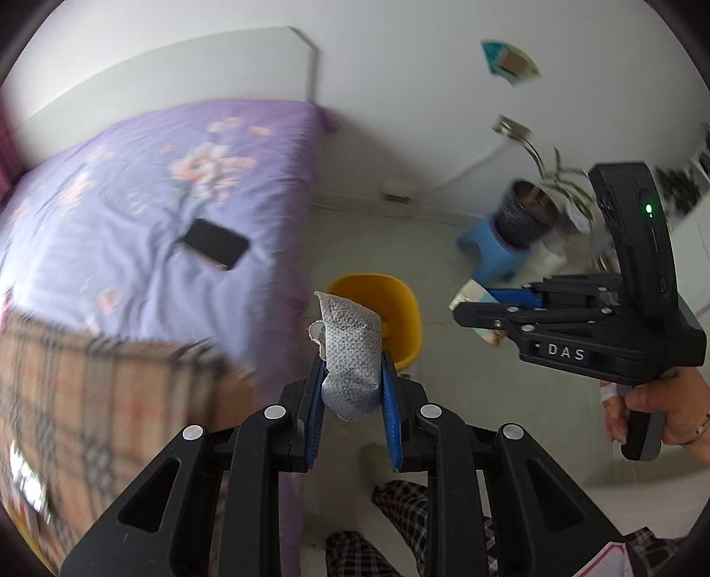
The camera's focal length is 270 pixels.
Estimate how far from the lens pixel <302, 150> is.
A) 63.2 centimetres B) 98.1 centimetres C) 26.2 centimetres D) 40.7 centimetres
A

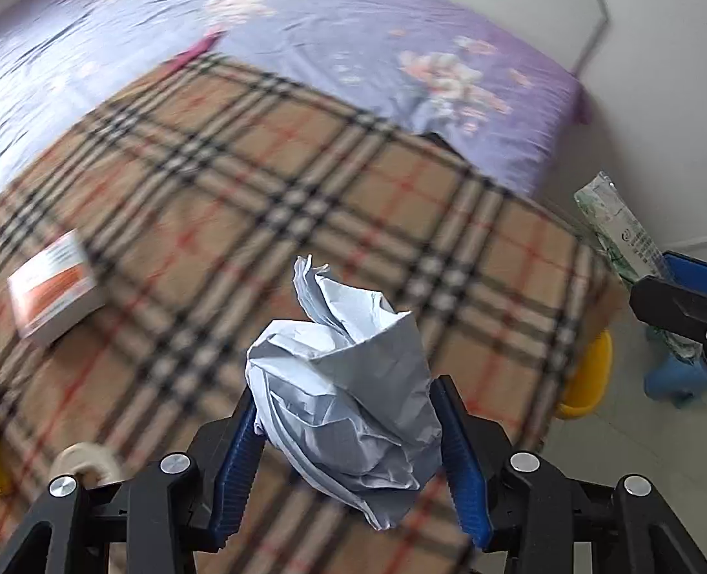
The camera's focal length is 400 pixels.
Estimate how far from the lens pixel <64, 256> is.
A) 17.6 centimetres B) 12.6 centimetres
A

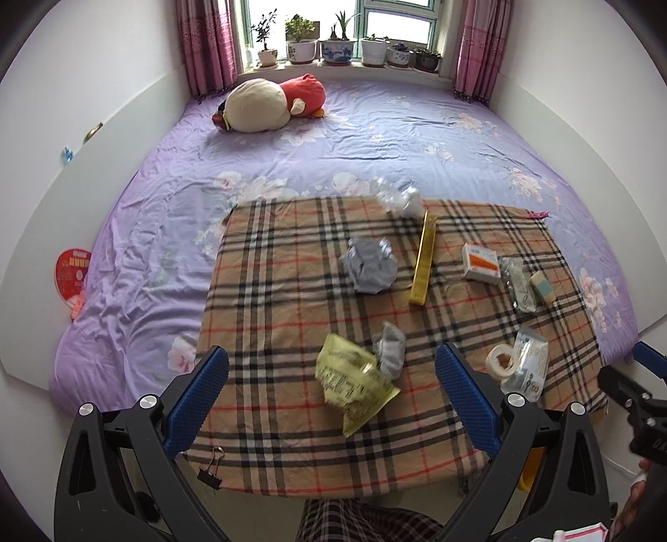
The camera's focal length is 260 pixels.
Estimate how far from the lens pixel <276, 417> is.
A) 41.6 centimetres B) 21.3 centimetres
B

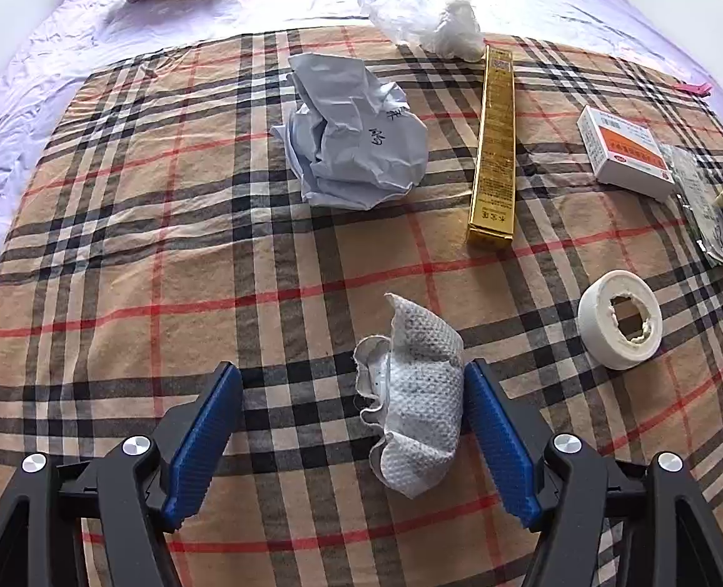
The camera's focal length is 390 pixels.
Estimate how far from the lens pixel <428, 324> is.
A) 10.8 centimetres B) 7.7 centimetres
A

